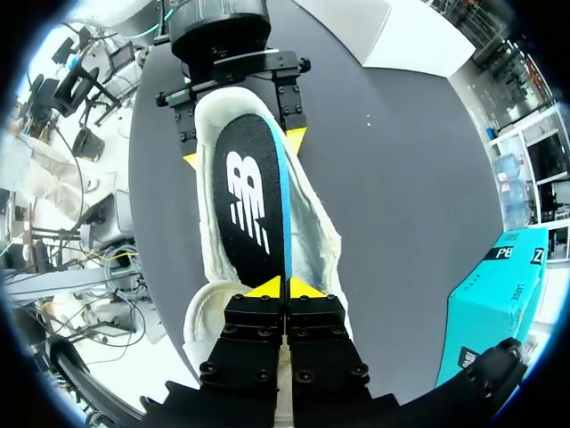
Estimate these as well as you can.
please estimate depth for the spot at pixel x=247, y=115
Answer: About 0.110 meters.
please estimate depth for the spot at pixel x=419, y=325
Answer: About 0.190 meters.
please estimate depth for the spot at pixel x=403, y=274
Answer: About 0.199 meters.
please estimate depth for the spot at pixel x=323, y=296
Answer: About 0.089 meters.
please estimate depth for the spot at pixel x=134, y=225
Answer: About 0.196 meters.
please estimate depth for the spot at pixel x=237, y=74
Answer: About 0.128 meters.
